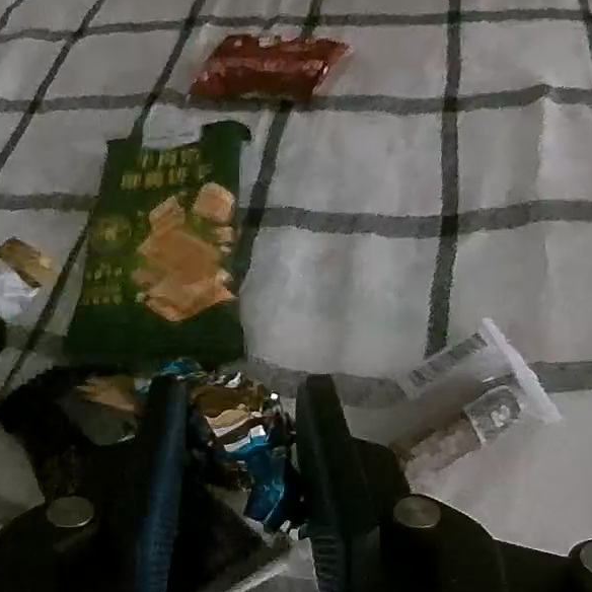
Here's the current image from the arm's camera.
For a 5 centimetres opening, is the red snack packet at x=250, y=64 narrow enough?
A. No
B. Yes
B
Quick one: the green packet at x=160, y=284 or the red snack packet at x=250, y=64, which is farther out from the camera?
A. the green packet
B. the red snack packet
B
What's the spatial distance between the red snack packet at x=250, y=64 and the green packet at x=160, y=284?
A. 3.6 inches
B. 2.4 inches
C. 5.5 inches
A
